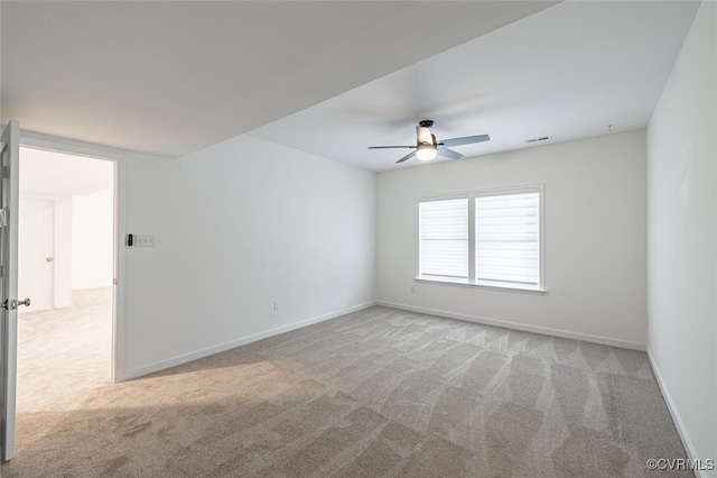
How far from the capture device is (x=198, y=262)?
3682 mm

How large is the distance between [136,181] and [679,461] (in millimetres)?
4910

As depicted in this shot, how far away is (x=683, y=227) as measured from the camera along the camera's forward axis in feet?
7.05

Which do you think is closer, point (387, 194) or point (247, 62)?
point (247, 62)

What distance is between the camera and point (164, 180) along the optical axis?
11.2 feet

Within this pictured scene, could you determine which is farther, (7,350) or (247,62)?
(7,350)

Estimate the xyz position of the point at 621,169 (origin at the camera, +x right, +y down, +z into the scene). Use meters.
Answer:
(3.34, -0.88, 3.94)

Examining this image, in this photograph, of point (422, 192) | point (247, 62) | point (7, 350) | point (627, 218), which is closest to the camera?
point (247, 62)

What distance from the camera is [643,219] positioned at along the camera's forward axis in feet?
12.5

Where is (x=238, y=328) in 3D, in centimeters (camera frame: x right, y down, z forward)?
(-157, 116, 404)

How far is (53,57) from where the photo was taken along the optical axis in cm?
152

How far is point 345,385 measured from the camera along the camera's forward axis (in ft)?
9.62

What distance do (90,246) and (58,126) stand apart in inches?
313

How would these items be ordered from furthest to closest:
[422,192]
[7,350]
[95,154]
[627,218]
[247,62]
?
[422,192] → [627,218] → [95,154] → [7,350] → [247,62]

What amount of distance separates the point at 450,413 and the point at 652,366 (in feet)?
8.27

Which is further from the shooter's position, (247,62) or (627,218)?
(627,218)

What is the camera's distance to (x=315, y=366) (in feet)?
11.0

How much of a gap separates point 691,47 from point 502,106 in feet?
4.39

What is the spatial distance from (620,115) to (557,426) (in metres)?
3.22

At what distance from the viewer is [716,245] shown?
1581 mm

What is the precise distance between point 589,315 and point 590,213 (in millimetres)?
1367

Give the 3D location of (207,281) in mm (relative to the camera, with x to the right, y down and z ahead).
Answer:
(-1829, 510, 3758)

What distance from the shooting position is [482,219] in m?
5.12
